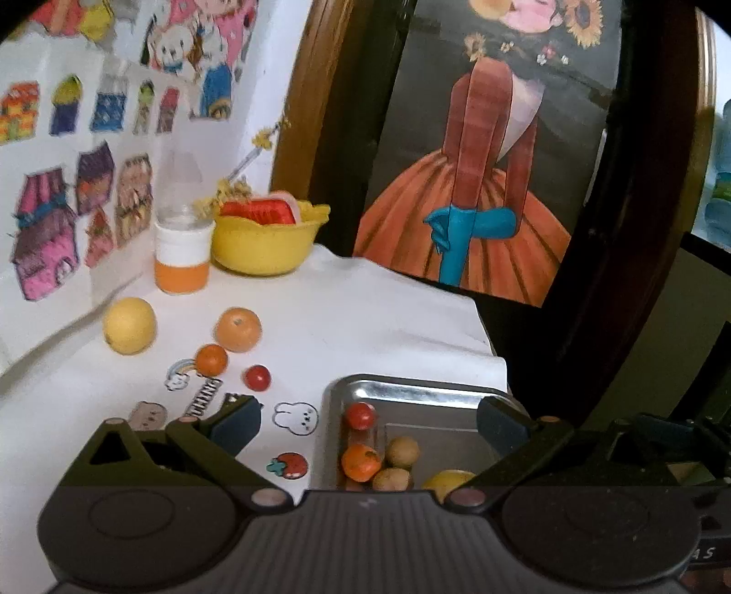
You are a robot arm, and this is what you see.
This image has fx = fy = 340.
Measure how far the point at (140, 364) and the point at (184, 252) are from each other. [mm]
160mm
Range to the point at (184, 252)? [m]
0.374m
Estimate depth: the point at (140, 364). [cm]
27.7cm
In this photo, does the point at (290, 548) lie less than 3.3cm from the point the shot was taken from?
no
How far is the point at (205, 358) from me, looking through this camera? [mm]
288mm
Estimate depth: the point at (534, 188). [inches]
30.8in
